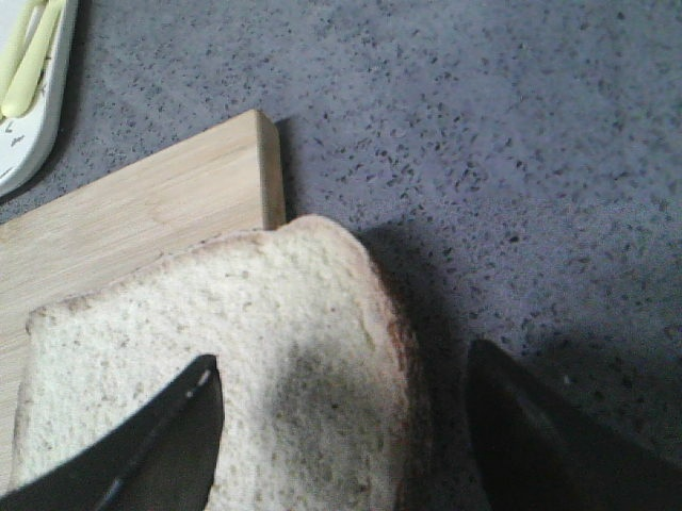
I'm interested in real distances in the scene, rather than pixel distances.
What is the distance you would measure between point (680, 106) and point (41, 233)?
25.7cm

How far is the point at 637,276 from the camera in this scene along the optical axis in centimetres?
14.2

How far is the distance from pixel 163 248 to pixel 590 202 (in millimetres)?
152

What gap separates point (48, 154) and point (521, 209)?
262 millimetres

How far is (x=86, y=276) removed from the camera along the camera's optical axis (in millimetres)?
219

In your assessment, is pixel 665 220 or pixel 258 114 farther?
pixel 258 114

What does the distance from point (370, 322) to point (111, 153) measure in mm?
202

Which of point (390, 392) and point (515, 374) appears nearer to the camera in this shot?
point (515, 374)

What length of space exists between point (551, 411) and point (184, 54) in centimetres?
26.5

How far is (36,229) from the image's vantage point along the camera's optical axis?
0.25 m

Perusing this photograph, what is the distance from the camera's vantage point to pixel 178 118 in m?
0.26

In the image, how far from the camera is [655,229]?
0.14 metres

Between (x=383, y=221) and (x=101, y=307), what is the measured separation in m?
0.10

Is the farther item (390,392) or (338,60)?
(338,60)

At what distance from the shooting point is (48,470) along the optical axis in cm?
16.3

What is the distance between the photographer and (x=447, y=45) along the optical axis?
20.5 cm

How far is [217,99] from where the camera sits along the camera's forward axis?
0.838ft

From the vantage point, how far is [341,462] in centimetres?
12.4

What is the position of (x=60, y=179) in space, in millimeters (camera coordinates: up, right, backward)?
(35, -152, -290)

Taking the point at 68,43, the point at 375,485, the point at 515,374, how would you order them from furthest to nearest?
the point at 68,43 > the point at 375,485 > the point at 515,374

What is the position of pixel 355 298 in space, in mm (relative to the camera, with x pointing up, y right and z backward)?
(-15, 5, -139)

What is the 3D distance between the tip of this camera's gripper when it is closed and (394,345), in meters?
0.02

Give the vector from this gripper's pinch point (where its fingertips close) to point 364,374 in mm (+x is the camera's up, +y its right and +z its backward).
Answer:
(0, 4, -13)

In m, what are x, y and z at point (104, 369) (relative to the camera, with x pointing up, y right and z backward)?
(-0.040, -0.074, -0.169)

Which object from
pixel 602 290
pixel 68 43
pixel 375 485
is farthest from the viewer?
pixel 68 43

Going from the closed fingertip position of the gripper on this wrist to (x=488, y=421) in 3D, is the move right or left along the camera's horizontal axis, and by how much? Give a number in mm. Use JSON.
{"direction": "right", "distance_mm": 25}

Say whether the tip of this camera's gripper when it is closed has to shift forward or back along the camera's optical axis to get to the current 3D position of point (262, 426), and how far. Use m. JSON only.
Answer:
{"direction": "forward", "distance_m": 0.020}
